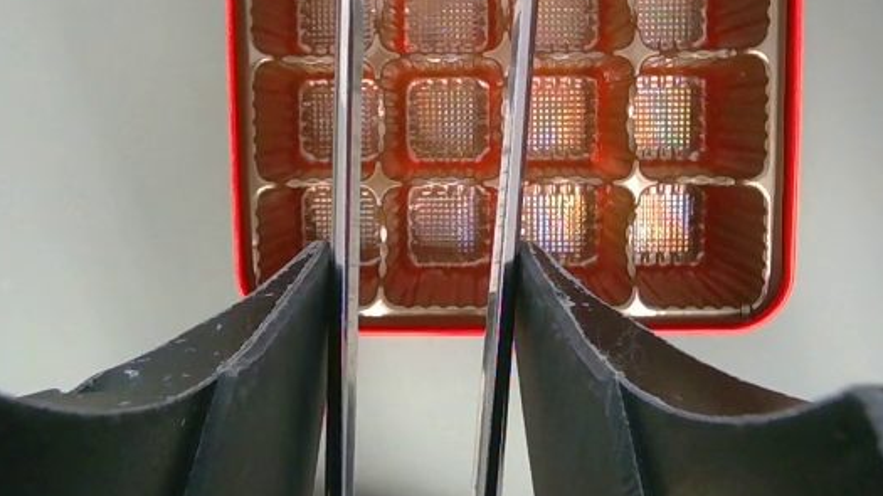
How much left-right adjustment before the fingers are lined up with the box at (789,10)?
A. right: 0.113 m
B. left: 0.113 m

A

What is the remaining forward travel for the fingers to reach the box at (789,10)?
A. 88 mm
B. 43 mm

A

